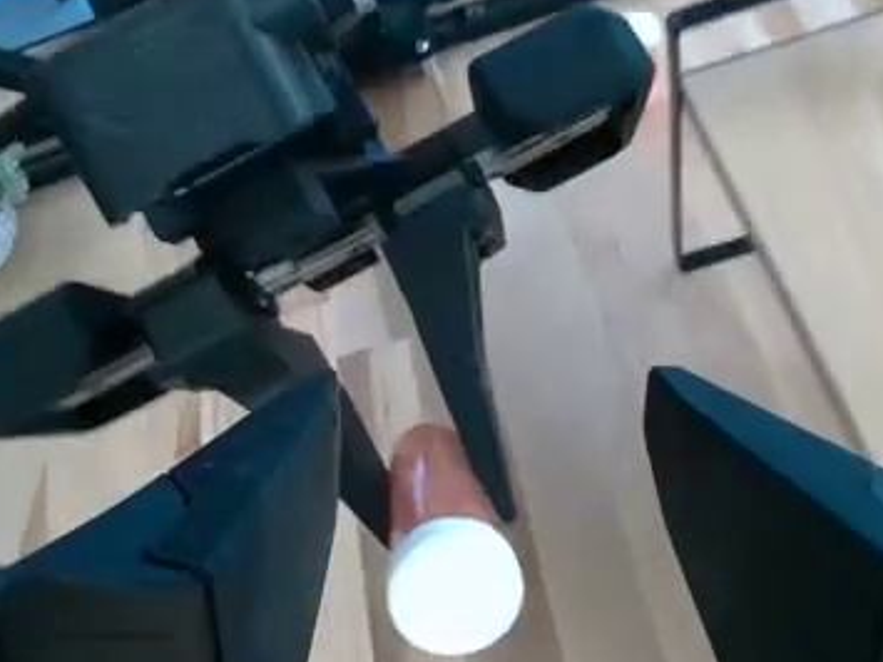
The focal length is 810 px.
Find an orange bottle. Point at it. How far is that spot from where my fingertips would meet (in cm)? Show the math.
Where the fingertips would meet: at (509, 399), depth ≈ 10.9 cm
Orange bottle: at (453, 586), depth ≈ 15.2 cm
Forward = object depth − fingertip depth = 15.2 − 10.9 = 4.3 cm
Right of the fingertips ≈ -0.6 cm
Down from the fingertips ≈ 4.3 cm
Distance = √(forward² + right² + down²) = √(4.3² + (-0.6)² + 4.3²) = 6.1 cm
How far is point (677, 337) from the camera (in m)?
0.422
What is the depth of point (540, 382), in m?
0.430
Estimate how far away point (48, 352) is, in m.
0.212
